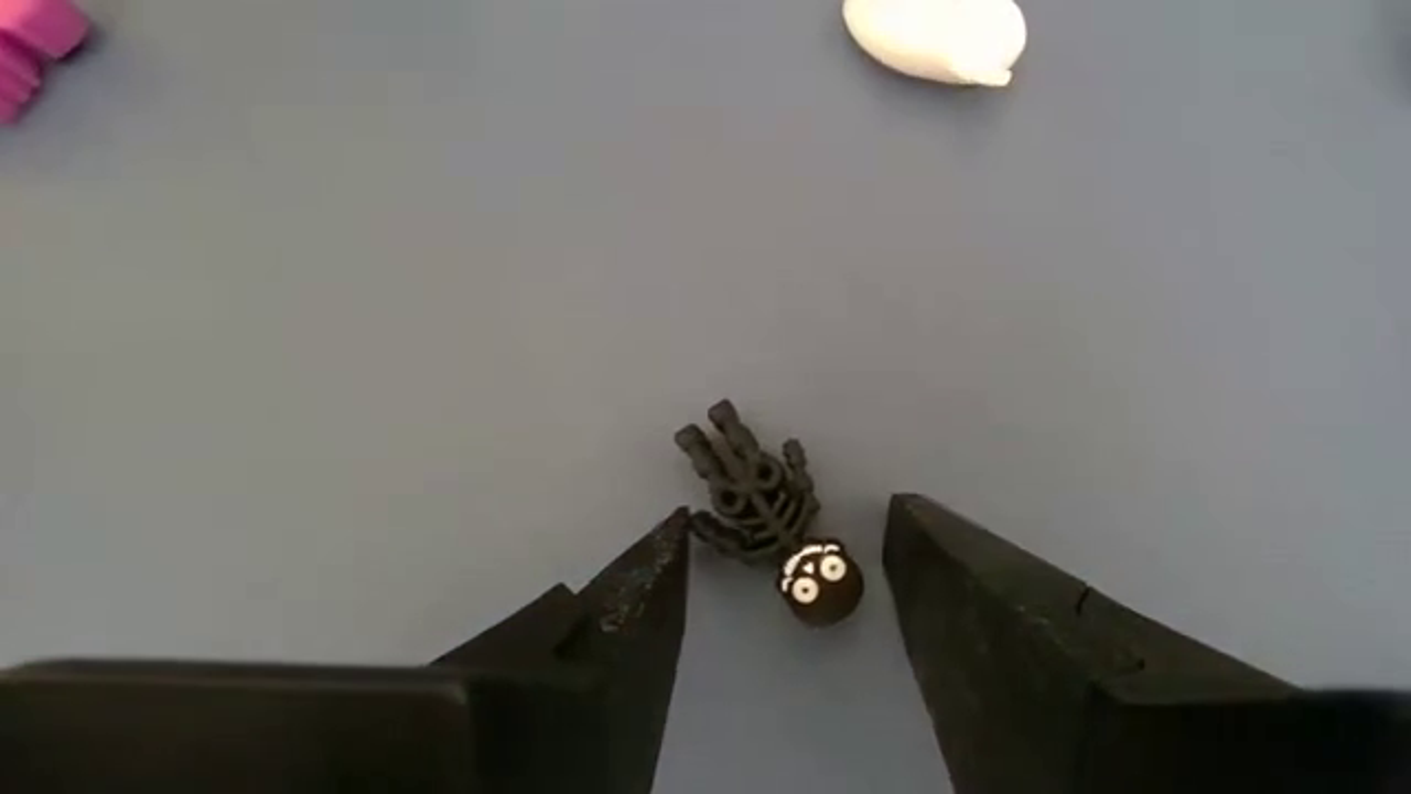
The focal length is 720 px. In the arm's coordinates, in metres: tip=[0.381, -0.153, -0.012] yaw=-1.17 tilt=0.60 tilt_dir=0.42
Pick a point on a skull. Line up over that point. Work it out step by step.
Skull: at (821, 578)
Going straight down, the gripper lands at: (777, 529)
Gap right in the picture ~ 0.004 m
Gap up in the picture ~ -0.007 m
Picture right, in the arm's axes = (cos(yaw), sin(yaw)) = (cos(-1.17), sin(-1.17)) = (0.390, -0.921)
Picture up, in the arm's axes = (-sin(yaw), cos(yaw)) = (0.921, 0.390)
Move = gap right * picture right + gap up * picture up = 0.004 * (0.390, -0.921) + (-0.007) * (0.921, 0.390) = (-0.005, -0.006) m
Target = tip + move = (0.381, -0.153) + (-0.005, -0.006) = (0.376, -0.159) m
Length of the move = sqrt((-0.005)**2 + (-0.006)**2) = 0.008 m
Lined up to begin with (within 0.02 m)? 0.008 < 0.02, so yes
